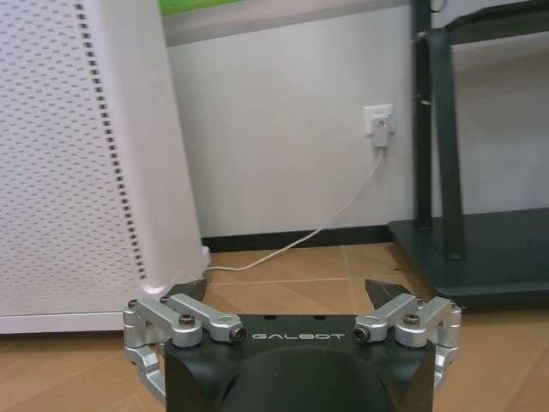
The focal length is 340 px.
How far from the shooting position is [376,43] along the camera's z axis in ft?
3.117

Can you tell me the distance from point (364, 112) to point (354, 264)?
0.452 meters

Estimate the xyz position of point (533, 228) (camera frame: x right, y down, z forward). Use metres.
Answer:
(0.676, 0.053, 0.852)

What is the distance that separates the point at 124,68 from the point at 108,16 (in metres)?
0.079

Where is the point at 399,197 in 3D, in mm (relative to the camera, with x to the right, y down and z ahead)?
(406, -33, 1052)

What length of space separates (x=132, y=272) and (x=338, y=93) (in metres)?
0.749

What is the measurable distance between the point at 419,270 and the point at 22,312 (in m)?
0.845

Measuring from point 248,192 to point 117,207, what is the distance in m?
0.548

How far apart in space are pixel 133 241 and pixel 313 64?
71.7 cm

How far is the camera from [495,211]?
3.378ft

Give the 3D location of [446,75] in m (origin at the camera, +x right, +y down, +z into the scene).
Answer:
(0.377, -0.285, 0.709)

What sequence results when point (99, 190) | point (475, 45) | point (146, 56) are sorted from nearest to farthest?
point (99, 190)
point (146, 56)
point (475, 45)

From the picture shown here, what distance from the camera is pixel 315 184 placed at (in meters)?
1.074

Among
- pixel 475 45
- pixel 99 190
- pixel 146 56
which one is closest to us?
pixel 99 190

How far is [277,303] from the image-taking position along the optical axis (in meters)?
0.817

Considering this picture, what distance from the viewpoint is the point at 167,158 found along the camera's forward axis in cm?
72.3

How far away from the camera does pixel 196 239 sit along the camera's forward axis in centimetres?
86.3

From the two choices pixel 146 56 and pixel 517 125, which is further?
pixel 517 125

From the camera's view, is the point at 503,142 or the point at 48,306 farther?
the point at 503,142

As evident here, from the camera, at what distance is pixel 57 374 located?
64.6 cm

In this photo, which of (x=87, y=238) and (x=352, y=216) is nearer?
(x=87, y=238)

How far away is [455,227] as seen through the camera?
0.733 meters

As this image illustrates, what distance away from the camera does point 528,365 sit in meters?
0.537
